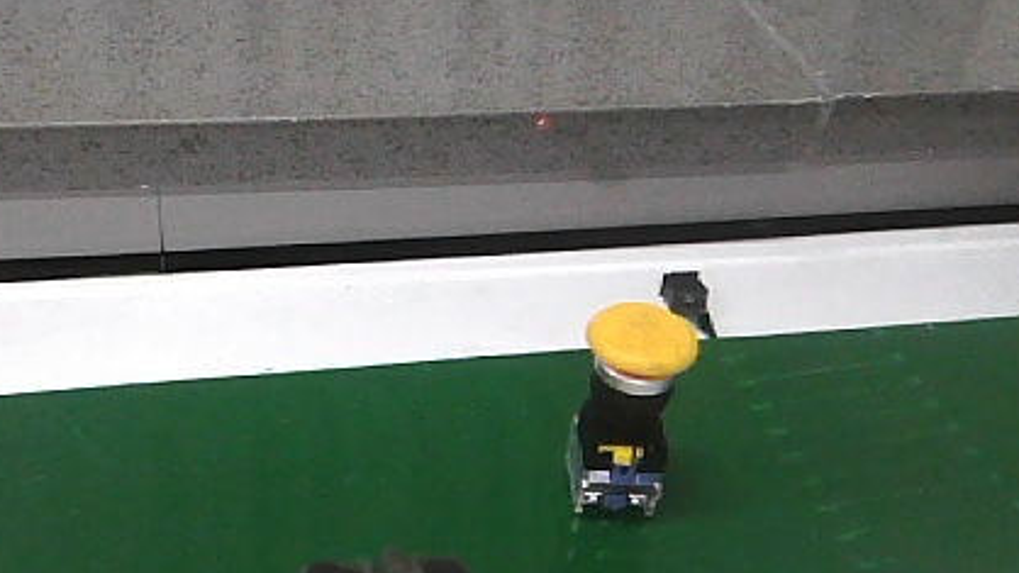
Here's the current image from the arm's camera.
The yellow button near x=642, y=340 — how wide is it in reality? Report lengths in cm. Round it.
4
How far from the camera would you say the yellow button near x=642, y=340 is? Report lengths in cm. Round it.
41
